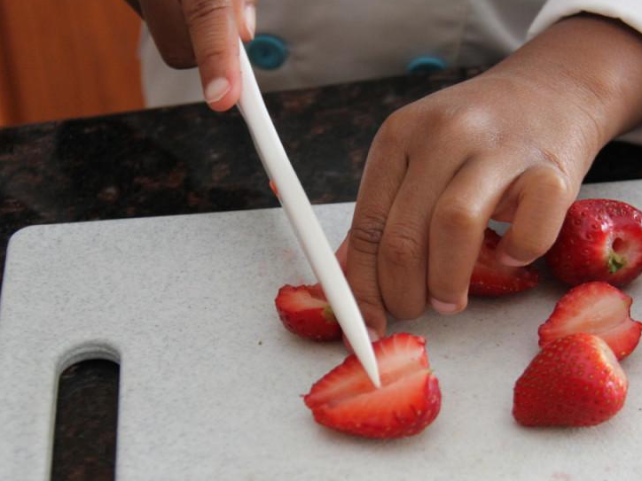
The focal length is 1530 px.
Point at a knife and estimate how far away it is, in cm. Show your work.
Pixel: (304, 219)
Edges: (238, 45), (380, 385)
Span in pixels = sqrt((380 - 238)**2 + (385 - 45)**2) = 368 px
Physical span ~ 11.2 cm
Depth = focal length * physical span / span in pixels = 1530 * 11.2 / 368 = 46.6 cm
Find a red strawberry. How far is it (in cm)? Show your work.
Pixel: (386, 402)
Edges: (311, 411), (436, 377)
Span in pixels = sqrt((436 - 311)**2 + (411 - 377)**2) = 130 px
Physical span ~ 3.8 cm
Depth = focal length * physical span / span in pixels = 1530 * 3.8 / 130 = 44.7 cm
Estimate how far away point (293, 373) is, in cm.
46.9
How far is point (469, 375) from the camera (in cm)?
46.8
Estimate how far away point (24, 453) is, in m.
0.445
